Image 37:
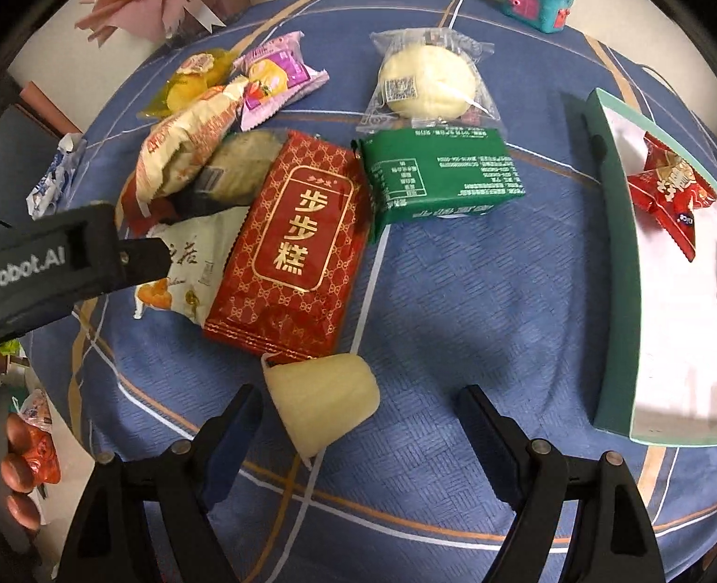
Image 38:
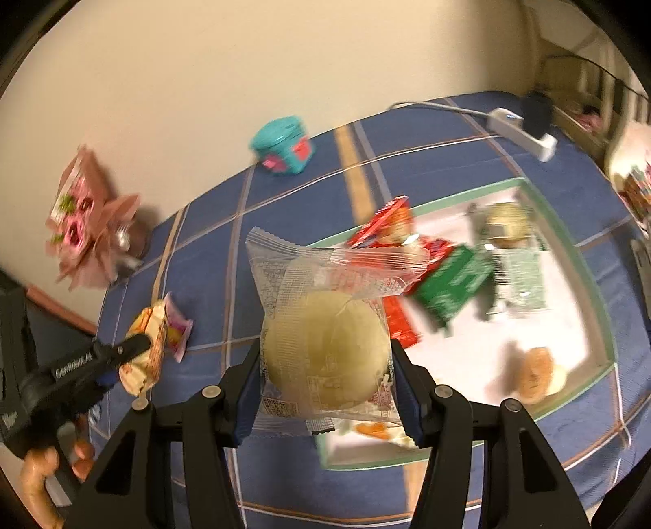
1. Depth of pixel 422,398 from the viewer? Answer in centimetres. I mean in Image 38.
around 7.0cm
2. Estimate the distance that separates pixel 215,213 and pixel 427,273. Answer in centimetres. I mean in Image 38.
around 41.4cm
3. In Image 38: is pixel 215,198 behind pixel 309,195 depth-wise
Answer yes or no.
yes
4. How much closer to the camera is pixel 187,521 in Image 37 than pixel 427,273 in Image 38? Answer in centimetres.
17.9cm
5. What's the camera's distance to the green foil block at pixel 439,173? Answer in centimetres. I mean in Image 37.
around 10.8cm
